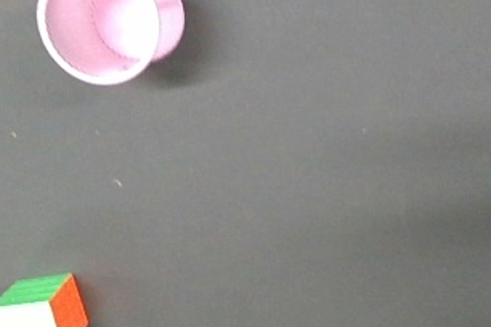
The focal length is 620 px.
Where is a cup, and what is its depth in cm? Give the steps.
Pixel: (109, 16)
Edges: (37, 20), (183, 20)
Span in the image = 183 − 37 = 146 px
Actual span ≈ 11.7 cm
Depth = focal length × actual span ÷ span in the image = 620 × 11.7 ÷ 146 = 49.7 cm
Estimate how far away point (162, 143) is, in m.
0.578
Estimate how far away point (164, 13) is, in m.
0.490
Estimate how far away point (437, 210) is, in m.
0.594
